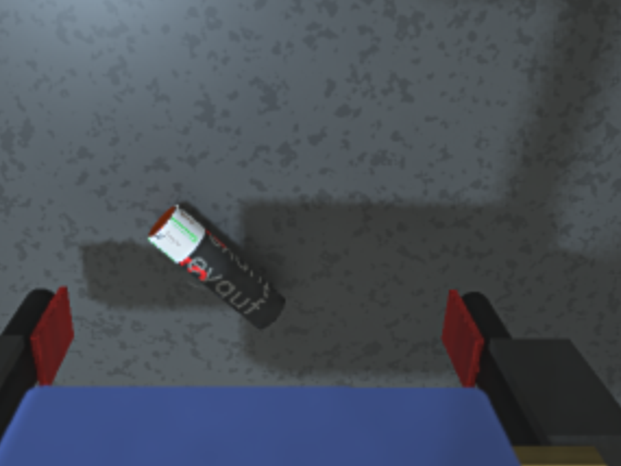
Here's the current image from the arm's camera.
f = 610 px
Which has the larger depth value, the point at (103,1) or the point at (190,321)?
That would be the point at (190,321).
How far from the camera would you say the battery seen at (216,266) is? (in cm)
About 19.6 cm.
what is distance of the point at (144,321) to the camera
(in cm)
The point at (144,321) sits about 22.0 cm away.
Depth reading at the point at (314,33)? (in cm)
About 17.7 cm.
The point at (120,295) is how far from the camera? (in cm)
Depth: 21.4 cm.
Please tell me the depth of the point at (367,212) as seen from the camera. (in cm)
Maybe 20.5 cm.
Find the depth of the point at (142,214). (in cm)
Estimated at 20.0 cm.
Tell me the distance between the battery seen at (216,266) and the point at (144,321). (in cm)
About 4.4 cm apart.
